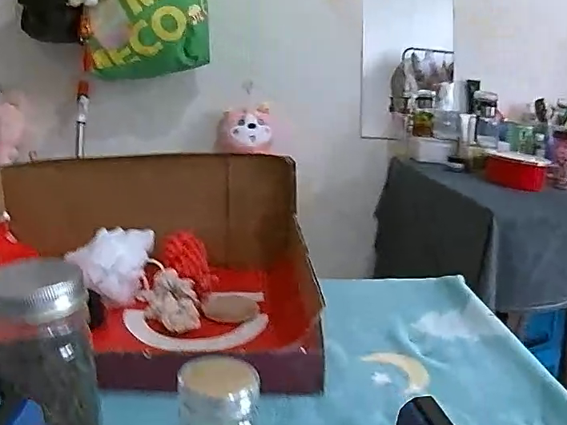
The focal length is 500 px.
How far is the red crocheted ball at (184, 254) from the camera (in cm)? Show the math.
Physical size ≈ 7.2 cm
Edge pixels: (165, 238), (216, 281)
Size in pixels = √((216 - 165)² + (281 - 238)²) = 67 px
Depth = focal length · physical size / size in pixels = 500 · 7.2 / 67 = 53.7 cm
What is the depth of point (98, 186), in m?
0.566
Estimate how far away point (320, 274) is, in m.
1.525
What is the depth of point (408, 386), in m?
0.357
